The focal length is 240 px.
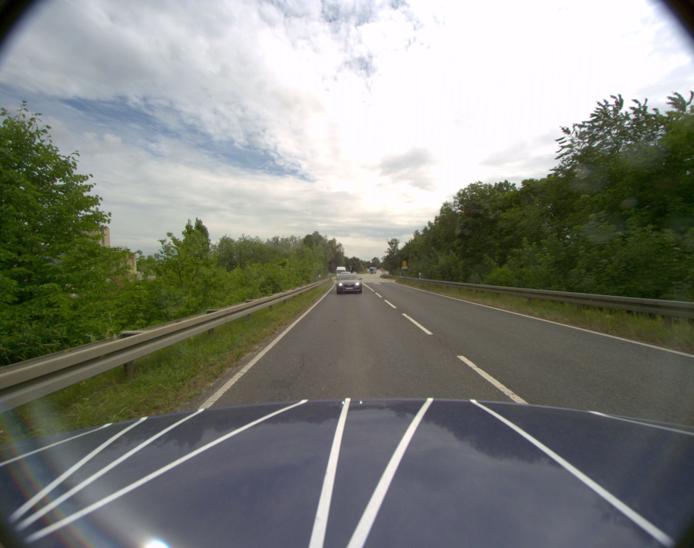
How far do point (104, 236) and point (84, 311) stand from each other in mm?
1568

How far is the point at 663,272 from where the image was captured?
797 cm

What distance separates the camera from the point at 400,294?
56.5ft

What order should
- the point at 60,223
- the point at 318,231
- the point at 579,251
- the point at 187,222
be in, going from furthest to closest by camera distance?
the point at 318,231 > the point at 187,222 > the point at 579,251 > the point at 60,223

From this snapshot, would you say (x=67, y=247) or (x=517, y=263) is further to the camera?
(x=517, y=263)

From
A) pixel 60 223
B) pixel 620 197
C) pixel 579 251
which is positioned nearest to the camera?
pixel 60 223

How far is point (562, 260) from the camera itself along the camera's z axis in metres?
10.7

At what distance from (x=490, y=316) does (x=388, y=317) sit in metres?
3.45

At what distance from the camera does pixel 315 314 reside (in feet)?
32.0

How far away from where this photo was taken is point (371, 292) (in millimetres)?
18676

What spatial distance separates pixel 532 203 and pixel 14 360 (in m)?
25.2

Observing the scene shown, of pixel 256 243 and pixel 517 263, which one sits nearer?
pixel 517 263

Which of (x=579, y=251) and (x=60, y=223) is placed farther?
(x=579, y=251)

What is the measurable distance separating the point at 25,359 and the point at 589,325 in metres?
10.8

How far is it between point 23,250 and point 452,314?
10927mm

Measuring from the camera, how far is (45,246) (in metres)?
4.84

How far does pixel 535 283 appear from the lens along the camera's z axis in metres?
10.6

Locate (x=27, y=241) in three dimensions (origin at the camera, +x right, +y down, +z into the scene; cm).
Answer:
(-571, -62, 433)

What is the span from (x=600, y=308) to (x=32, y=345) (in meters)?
11.3

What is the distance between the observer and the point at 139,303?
20.0ft

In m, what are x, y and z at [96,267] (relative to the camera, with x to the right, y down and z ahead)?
(-4.80, -0.17, 4.64)

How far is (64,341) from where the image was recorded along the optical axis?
380 centimetres

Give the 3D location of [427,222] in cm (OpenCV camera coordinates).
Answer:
(1515, -1037, 4642)
